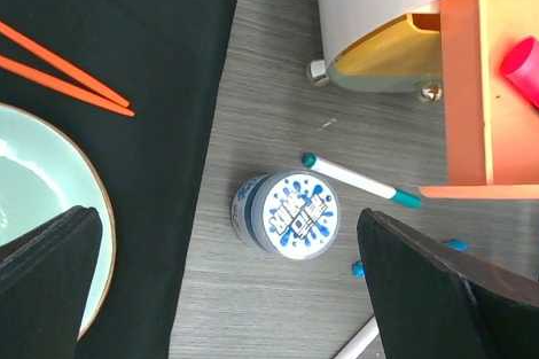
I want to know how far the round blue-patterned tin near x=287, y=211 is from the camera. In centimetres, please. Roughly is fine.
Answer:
32 centimetres
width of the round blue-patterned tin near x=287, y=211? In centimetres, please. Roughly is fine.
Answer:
6 centimetres
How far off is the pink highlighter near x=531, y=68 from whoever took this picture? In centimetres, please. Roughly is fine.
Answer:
23 centimetres
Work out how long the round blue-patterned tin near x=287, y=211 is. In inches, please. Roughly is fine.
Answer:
3 inches
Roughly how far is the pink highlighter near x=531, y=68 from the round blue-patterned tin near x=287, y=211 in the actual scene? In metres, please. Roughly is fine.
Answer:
0.17 metres
